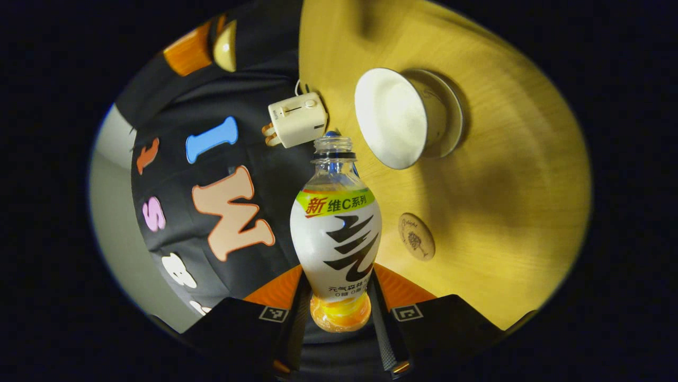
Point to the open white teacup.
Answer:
(392,124)

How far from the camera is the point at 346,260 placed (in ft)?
0.269

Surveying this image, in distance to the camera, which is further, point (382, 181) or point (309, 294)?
point (382, 181)

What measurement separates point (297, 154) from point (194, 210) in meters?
0.558

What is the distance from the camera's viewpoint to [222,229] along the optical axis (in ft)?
1.860

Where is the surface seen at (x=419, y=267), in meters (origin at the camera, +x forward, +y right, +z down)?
(0.263, 0.153, 0.154)

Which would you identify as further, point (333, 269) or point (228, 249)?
point (228, 249)

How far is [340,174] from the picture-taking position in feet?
0.311

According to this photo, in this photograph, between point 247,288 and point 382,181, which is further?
point 247,288

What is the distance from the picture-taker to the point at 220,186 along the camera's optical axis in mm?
586

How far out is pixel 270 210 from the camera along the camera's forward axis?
61.1cm

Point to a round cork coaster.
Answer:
[416, 243]

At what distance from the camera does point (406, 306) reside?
6.2cm

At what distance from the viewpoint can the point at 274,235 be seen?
0.602 m

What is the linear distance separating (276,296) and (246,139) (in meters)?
0.734

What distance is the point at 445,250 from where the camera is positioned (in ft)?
0.586

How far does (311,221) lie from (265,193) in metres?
0.596

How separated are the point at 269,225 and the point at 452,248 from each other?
1.959ft

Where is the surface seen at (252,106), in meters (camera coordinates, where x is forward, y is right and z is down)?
(0.613, -0.396, -0.459)

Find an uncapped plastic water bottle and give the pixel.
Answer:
(336,239)
